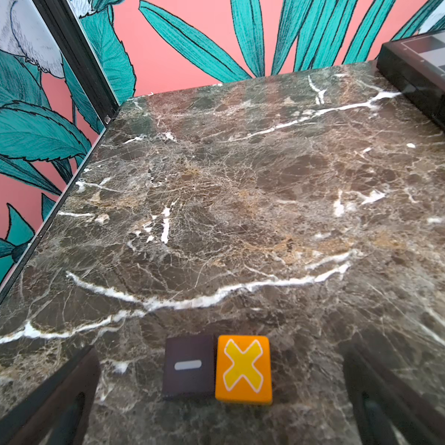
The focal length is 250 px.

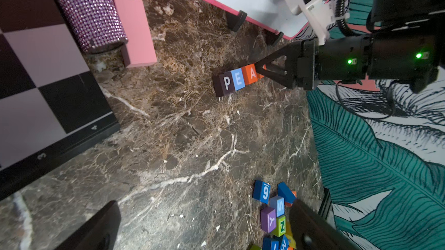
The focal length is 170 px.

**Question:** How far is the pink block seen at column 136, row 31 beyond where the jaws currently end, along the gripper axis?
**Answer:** 12.0 cm

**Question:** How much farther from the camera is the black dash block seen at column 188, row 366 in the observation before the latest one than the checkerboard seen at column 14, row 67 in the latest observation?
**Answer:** 3.9 cm

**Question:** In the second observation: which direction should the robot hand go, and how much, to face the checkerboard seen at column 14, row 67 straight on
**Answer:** left: 11.1 cm / up: 6.3 cm

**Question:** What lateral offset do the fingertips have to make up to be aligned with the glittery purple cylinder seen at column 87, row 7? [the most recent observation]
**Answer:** left: 8.4 cm

